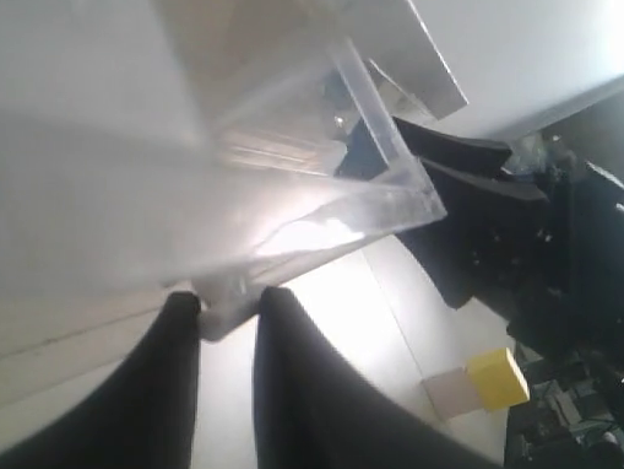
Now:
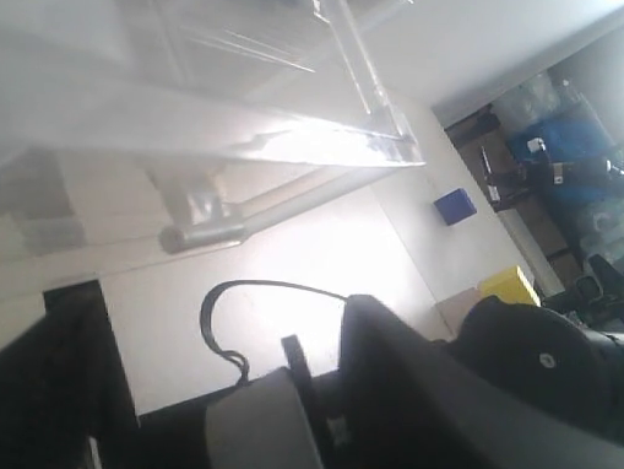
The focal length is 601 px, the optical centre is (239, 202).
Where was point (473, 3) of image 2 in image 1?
[478, 67]
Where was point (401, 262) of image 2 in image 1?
[391, 335]
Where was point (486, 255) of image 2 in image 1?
[471, 319]
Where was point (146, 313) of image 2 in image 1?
hidden
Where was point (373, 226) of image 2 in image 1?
[365, 296]
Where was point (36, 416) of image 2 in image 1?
on the gripper
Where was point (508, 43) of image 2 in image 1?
[507, 104]
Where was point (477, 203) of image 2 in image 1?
hidden
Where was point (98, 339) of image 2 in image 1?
on the gripper
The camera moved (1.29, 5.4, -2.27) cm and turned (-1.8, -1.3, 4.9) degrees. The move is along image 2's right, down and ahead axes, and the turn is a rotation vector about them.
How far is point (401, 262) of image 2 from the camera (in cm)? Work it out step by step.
Match in image 1: (391, 335)
Lens distortion: small
Without the rotation = (391, 335) rotated by (1.8, 1.3, -4.9) degrees = (415, 302)
Parallax in y = 302 − 262 = 40 px
Pixels from centre = 302 − 202 = 100 px
Depth = (focal length × move down − pixels from centre × move ahead) ÷ parallax = (601 × 5.4 − 100 × (-2.27)) ÷ 40 = (3245.4 − (-227)) ÷ 40 = 3472.4 ÷ 40 = 86.8 cm
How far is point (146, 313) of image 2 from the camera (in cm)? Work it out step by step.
Match in image 1: hidden, so can't triangulate
Depth ≈ 37.8 cm
